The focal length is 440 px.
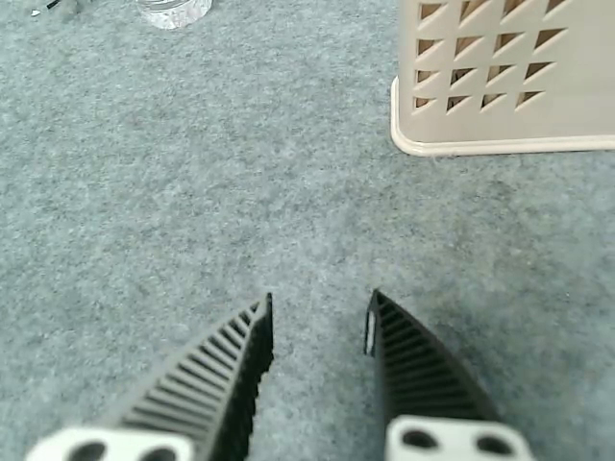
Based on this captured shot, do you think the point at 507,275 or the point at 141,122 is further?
the point at 141,122

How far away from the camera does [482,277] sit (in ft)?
0.59

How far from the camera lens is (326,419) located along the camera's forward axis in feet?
0.55

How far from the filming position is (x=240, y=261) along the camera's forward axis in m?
0.20

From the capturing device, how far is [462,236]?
19.0 cm

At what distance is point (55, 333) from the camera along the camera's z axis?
193mm

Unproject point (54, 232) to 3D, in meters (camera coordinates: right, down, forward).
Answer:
(-0.120, 0.004, 0.216)

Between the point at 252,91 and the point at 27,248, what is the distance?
14.3 cm

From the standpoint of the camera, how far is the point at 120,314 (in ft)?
0.63

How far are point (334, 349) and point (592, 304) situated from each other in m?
0.10

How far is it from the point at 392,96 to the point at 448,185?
0.06 metres

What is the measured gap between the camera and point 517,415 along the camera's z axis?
6.33 inches

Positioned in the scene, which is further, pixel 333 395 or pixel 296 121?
pixel 296 121

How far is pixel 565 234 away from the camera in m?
0.19

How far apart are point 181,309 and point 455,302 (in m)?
0.12

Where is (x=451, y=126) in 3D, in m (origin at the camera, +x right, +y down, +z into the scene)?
(0.074, -0.048, 0.214)

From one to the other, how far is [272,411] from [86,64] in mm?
265

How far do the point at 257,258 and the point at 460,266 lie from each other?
0.09m

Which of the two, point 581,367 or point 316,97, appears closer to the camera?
point 581,367

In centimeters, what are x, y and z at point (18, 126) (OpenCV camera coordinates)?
(-17.3, -6.1, 27.2)

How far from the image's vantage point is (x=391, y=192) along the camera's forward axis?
0.21 metres
